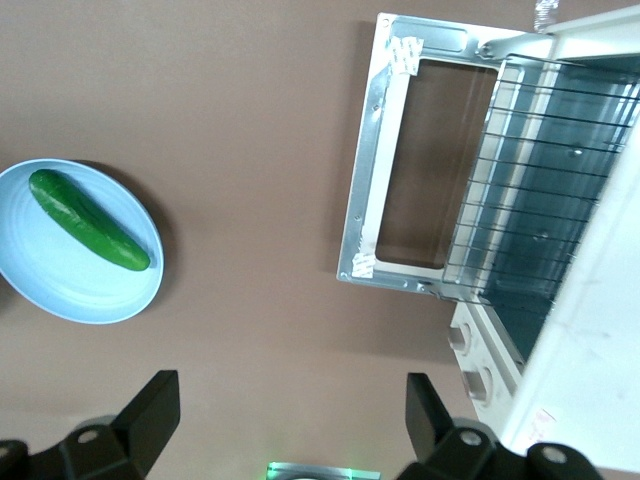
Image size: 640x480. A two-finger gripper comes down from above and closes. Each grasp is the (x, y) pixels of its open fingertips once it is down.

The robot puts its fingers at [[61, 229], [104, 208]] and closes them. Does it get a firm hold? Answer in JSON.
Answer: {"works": true}

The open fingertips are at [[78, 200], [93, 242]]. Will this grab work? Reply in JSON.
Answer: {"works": false, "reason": "too_narrow"}

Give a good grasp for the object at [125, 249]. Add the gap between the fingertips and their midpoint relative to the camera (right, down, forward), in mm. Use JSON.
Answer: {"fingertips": [[70, 240], [112, 213]], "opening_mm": 72, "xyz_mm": [-283, -16, 464]}

